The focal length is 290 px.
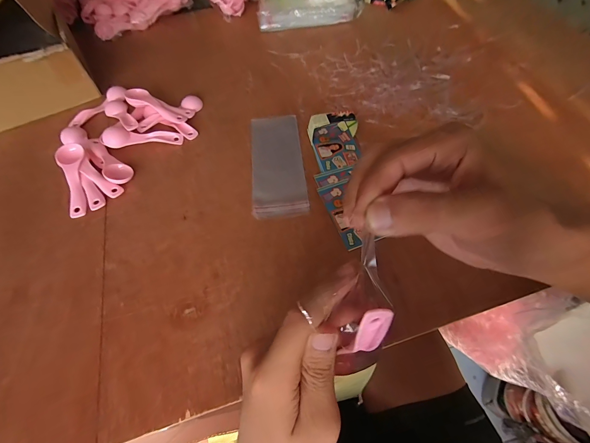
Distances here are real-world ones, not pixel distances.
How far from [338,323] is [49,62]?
58.3cm

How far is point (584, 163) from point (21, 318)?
0.720m

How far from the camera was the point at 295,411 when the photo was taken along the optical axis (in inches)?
6.16

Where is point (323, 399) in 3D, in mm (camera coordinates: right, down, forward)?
(16, 99, 158)

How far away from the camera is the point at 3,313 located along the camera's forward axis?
0.317m

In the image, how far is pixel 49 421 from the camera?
10.17 inches

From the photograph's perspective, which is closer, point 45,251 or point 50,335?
point 50,335

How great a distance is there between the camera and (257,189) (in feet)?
1.256

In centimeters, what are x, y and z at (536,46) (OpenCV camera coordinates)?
(44.5, -32.4, 52.8)

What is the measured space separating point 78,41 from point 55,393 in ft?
2.305

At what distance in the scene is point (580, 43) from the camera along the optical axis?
52.8 centimetres

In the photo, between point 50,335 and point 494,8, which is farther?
point 494,8

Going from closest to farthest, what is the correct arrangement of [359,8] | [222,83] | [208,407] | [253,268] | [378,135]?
[208,407] → [253,268] → [378,135] → [222,83] → [359,8]

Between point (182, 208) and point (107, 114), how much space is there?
0.849ft

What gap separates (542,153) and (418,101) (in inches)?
7.40

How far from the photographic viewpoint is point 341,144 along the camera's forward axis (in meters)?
0.419

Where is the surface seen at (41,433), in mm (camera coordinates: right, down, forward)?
(-225, 188, 254)

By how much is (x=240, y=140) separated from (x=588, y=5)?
1.249 meters

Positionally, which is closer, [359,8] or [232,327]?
[232,327]

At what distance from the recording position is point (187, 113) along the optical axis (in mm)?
466

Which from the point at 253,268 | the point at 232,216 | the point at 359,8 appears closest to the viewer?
the point at 253,268

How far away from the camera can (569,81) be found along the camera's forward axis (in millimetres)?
476

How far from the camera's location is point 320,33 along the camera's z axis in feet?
1.954
